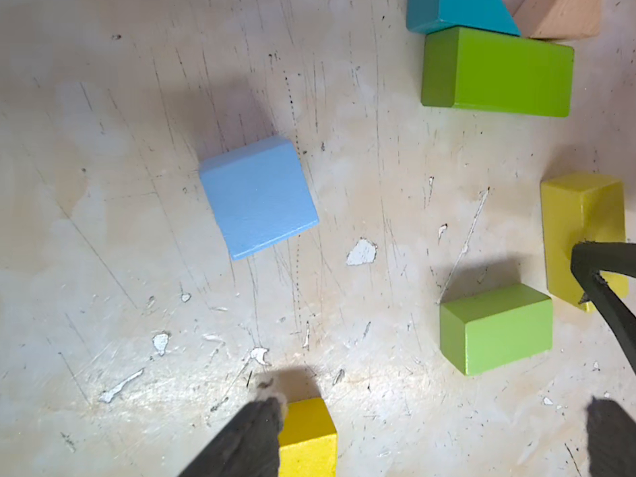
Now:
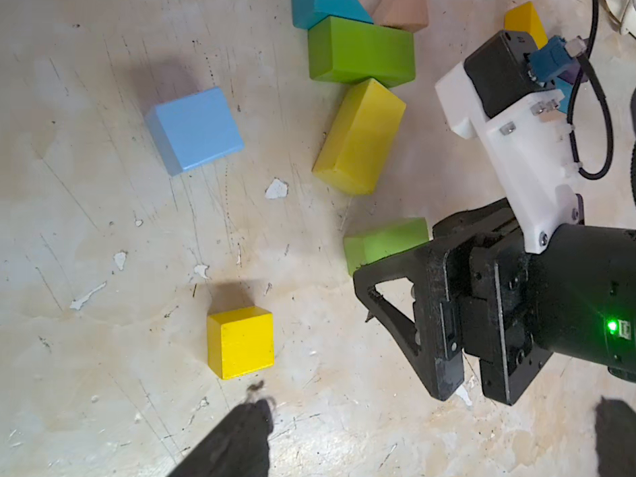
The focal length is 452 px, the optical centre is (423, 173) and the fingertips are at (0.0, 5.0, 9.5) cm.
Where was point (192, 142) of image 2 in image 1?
[250, 218]
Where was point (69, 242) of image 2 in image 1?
[99, 321]
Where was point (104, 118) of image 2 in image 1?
[148, 163]
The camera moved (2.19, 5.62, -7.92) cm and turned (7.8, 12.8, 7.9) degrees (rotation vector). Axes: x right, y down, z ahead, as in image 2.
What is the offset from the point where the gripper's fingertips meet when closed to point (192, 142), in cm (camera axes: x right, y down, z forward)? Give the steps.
In image 1: (250, 218)
Lens distortion: small
Corrected for the turn = (250, 218) rotated by (-7.8, -12.8, -7.9) degrees = (128, 326)
Disparity in y = 326 - 142 = 184 px
Pixels from centre = 326 - 173 = 153 px
Depth = (focal length * move down - pixels from centre * move ahead) / disparity = (452 * 5.62 - 153 * (-7.92)) / 184 = (2540.24 - (-1211.76)) / 184 = 3752 / 184 = 20.4 cm
Right of the camera = (x - centre x) * depth / focal length = (192 - 423) * 20.4 / 452 = -10.4 cm
Down from the camera = (y - centre y) * depth / focal length = (142 - 173) * 20.4 / 452 = -1.4 cm
From the fingertips = (right, down, depth) - fingertips = (-10.4, -1.4, 20.4) - (0.0, 5.0, 9.5) = (-10.4, -6.4, 10.9) cm
Between the fingers? no
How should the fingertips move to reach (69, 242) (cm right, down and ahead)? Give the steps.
In image 1: (99, 321)
Lens distortion: small
Corrected for the turn = (99, 321) rotated by (-7.8, -12.8, -7.9) degrees = (-83, 503)
Disparity in y = 503 - 242 = 261 px
Pixels from centre = 503 - 173 = 330 px
Depth = (focal length * move down - pixels from centre * move ahead) / disparity = (452 * 5.62 - 330 * (-7.92)) / 261 = (2540.24 - (-2613.6)) / 261 = 5153.84 / 261 = 19.7 cm
Right of the camera ~ -15.5 cm
Down from the camera ~ 2.8 cm
From the fingertips = (right, down, depth) - fingertips = (-15.5, 2.8, 19.7) - (0.0, 5.0, 9.5) = (-15.5, -2.2, 10.2) cm
Between the fingers? no
